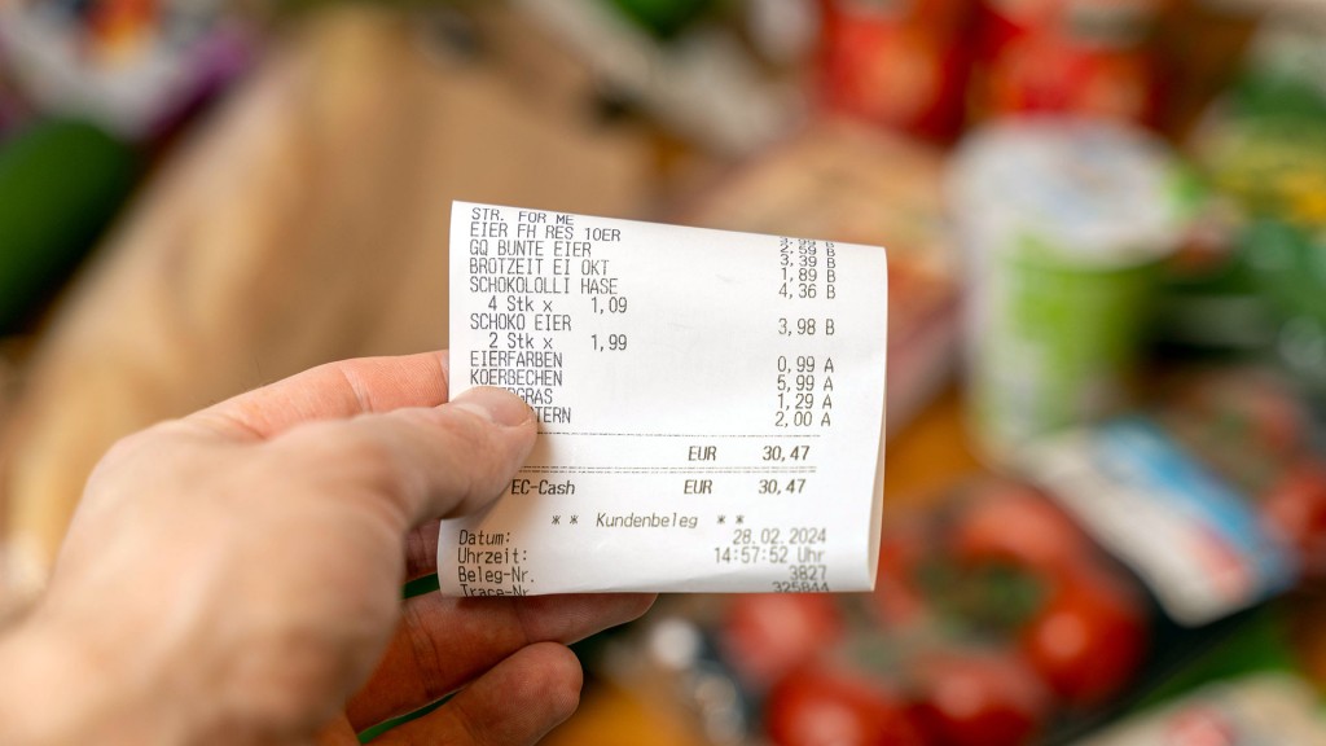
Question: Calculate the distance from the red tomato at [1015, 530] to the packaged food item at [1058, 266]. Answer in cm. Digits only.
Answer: 9.2

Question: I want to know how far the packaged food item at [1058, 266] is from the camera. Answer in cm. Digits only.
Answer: 55.6

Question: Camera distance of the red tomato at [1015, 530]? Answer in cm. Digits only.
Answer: 57.2

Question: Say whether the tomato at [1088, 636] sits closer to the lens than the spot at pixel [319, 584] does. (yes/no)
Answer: No.

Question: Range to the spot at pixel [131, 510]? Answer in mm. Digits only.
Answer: 329

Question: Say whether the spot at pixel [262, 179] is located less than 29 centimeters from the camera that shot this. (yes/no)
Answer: No.

